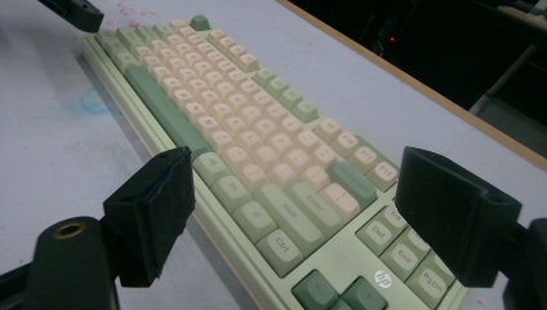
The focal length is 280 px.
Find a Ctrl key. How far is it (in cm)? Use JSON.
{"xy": [276, 247], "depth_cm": 15.4}
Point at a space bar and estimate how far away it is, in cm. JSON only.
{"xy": [183, 133], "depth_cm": 19.9}
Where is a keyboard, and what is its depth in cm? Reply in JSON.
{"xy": [318, 243], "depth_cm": 16.4}
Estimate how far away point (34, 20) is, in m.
0.306
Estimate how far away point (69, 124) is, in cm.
21.6
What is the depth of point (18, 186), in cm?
17.1
